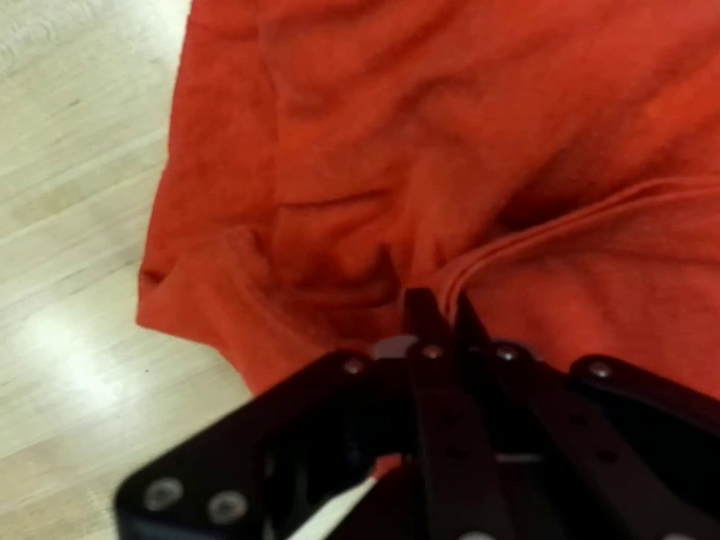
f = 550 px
I'd like the distance from the camera to the wooden table near <12, 301>. Measure in cm. Roughly is fine. Number only. 22
the spot at <465, 461> further than 20 cm from cam
Answer yes or no. no
Next, the distance between the spot at <136, 202> and the wooden table near <12, 301>. Measure in cm. Roughly is fine. Number only. 7
Of the two, the spot at <495, 128> and the spot at <136, 202>, which is closest to the camera? spot at <495, 128>
How much distance lies between the spot at <465, 461> and the spot at <495, 128>, point to point (cm)? Roughly is fine. Number only. 9
Guess how far the spot at <515, 355> is from the lens. Measure in cm. Roughly is fine. Number only. 13
What is the depth value of the spot at <15, 263> (cm)? Roughly is fine. Number only. 21
Estimate the camera's range to the spot at <653, 253>. Measure in cm. Roughly is fine. Number only. 16
